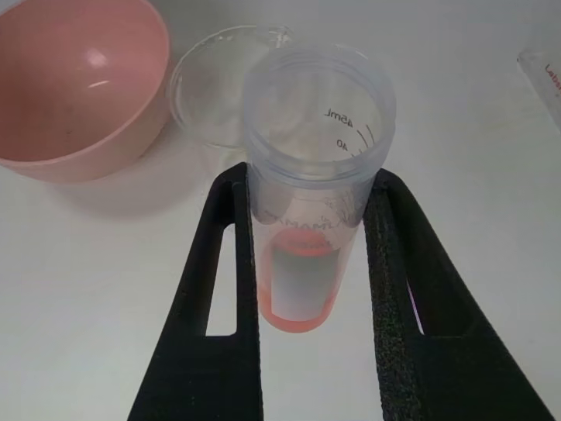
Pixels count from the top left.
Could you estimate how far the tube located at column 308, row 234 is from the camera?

I'd say 4.7 inches.

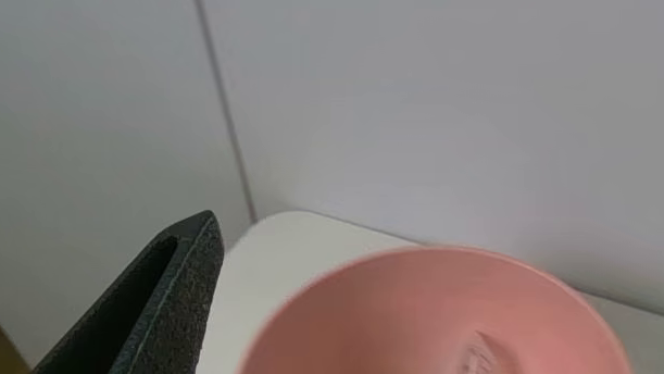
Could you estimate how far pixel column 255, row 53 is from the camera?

I'd say 15.3 inches.

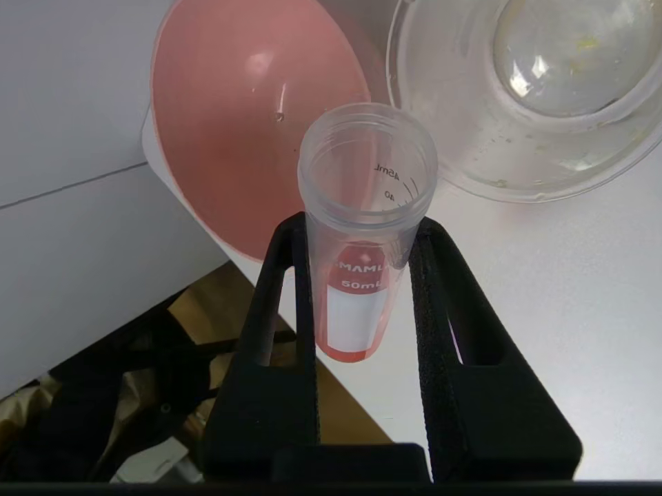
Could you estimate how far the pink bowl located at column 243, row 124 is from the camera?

I'd say 11.5 inches.

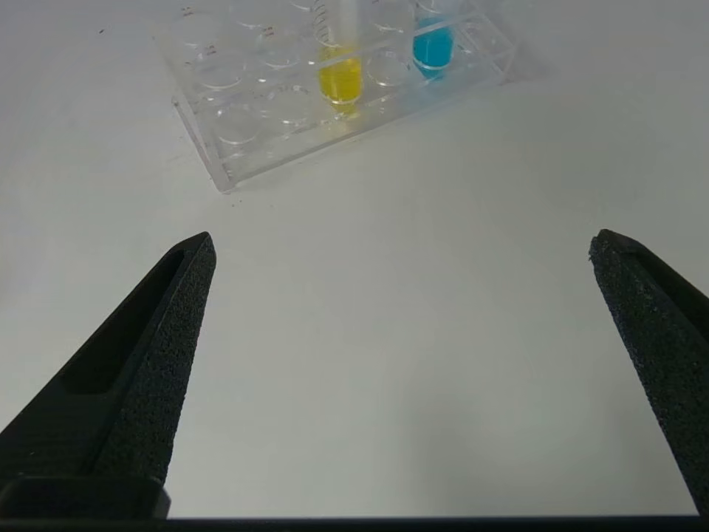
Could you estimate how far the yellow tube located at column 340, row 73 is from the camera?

I'd say 12.3 inches.

